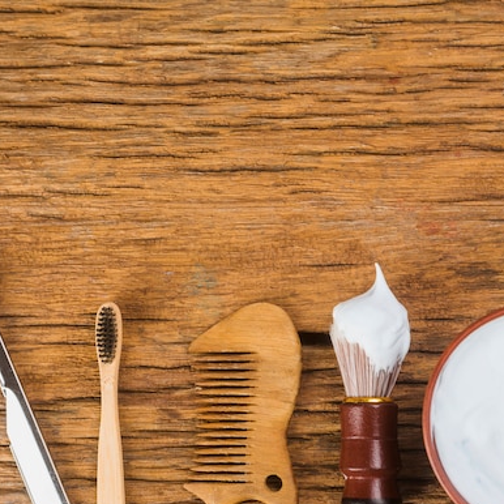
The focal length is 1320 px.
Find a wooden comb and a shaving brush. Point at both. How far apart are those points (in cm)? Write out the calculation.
Wooden comb: at (247, 410), depth ≈ 70.0 cm
Shaving brush: at (370, 397), depth ≈ 66.4 cm
Difference in the image plane ≈ 6.3 cm
Depth difference = 70.0 − 66.4 = 3.6 cm
Straight-line distance = √(difference in the image plane² + depth difference²) = √(6.3² + 3.6²) = 7.3 cm
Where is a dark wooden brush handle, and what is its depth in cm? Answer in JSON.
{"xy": [370, 458], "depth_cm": 65.6}
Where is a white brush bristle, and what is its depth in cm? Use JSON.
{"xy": [362, 371], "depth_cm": 66.5}
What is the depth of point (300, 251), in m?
0.718
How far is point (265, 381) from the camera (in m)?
0.702
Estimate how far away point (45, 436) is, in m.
0.714
